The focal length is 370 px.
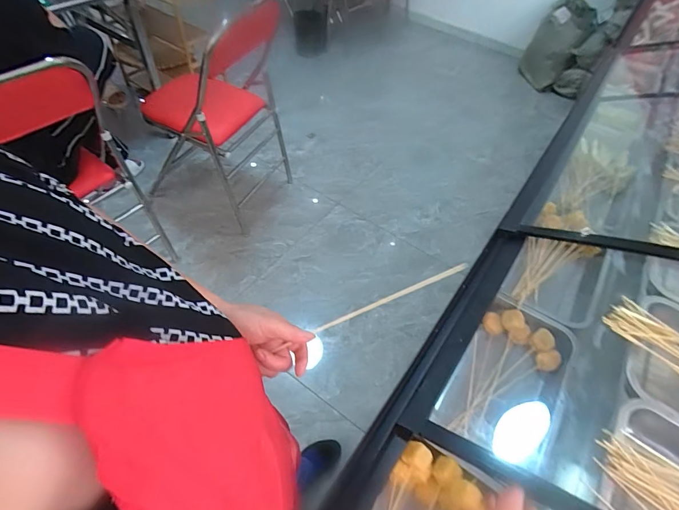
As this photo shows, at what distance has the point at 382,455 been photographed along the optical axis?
1.451 feet

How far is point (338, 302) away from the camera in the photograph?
5.039 ft

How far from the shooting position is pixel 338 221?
1848 millimetres

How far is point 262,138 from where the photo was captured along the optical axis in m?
1.933

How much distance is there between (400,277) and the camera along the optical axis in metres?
1.612

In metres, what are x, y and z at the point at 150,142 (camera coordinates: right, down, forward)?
(-1.048, -0.624, 2.054)

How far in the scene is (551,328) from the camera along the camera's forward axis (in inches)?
27.16

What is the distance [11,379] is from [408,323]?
4.692 ft

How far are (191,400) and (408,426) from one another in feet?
0.984

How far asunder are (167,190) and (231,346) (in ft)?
6.524

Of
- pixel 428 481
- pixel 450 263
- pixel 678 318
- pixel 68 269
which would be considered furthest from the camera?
pixel 450 263

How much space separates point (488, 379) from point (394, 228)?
1.245 meters

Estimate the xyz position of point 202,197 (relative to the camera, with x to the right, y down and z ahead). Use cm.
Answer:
(-72.5, -30.4, 196.8)

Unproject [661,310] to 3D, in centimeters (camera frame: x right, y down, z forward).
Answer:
(51.6, 8.8, 59.4)

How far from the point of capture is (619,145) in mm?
953

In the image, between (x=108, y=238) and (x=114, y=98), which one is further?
(x=114, y=98)

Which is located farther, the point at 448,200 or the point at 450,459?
the point at 448,200

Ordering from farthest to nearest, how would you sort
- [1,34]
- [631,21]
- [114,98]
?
[114,98], [631,21], [1,34]

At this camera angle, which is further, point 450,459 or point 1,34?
point 1,34

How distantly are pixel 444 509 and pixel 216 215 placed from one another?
5.205 ft

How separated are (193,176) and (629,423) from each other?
6.688ft

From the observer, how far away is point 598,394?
2.183ft

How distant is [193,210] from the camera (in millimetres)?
1943
